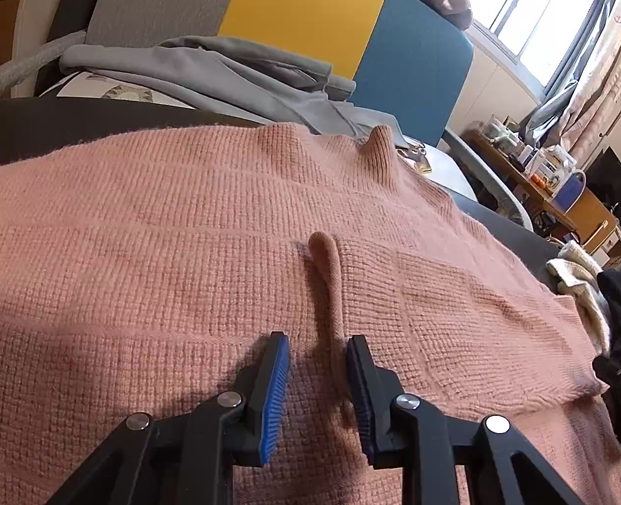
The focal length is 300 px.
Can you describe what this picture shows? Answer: A pink knitted garment lies spread on a dark surface in front of two black gripper fingers, with grey cloth, colored panels and a cluttered desk by a window behind it.
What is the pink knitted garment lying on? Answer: A dark tabletop
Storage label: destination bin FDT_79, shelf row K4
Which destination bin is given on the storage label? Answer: The destination bin is FDT_79.
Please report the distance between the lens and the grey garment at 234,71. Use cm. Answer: About 52.6 cm.
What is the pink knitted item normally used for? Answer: It is worn on the upper body to keep warm.
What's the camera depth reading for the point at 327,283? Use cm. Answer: About 15.3 cm.
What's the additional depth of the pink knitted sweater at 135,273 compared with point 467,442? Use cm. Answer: About 5.4 cm.
